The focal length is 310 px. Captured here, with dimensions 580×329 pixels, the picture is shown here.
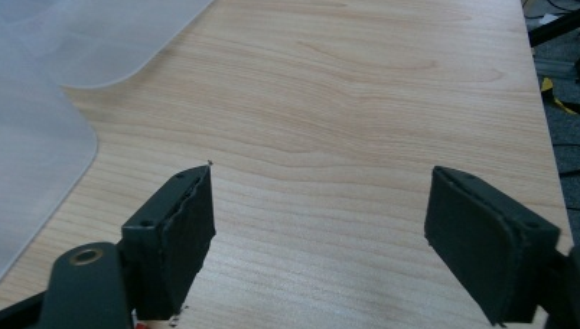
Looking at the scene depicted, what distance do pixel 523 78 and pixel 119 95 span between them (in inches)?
10.52

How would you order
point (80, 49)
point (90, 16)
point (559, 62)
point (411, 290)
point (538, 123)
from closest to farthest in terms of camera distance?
point (411, 290), point (538, 123), point (80, 49), point (90, 16), point (559, 62)

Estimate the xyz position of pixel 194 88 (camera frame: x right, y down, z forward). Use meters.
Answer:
(-0.064, -0.051, 0.211)

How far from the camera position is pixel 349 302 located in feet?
0.435

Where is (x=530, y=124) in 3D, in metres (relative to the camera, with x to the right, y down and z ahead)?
(0.140, -0.023, 0.180)

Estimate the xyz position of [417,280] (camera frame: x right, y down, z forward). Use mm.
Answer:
(56, 51, 136)

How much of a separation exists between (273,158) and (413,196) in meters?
0.077

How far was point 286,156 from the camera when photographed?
0.577ft

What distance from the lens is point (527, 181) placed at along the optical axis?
0.524ft

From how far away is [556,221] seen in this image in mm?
146

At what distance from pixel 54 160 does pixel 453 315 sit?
20.5 cm

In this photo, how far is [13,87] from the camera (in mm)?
137

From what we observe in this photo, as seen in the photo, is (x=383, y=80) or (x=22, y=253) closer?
(x=22, y=253)

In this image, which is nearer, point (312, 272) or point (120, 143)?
point (312, 272)

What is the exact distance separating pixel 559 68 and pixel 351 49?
1.330m

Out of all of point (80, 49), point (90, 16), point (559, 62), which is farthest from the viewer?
point (559, 62)

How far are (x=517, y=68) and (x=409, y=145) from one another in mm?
105

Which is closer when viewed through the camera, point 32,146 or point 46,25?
point 32,146

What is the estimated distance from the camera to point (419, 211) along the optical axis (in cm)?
15.3

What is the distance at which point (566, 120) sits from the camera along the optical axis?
1005mm

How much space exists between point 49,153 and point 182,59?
0.353 feet

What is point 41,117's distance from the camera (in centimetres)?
15.2

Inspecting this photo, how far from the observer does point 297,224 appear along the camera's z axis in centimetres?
15.3
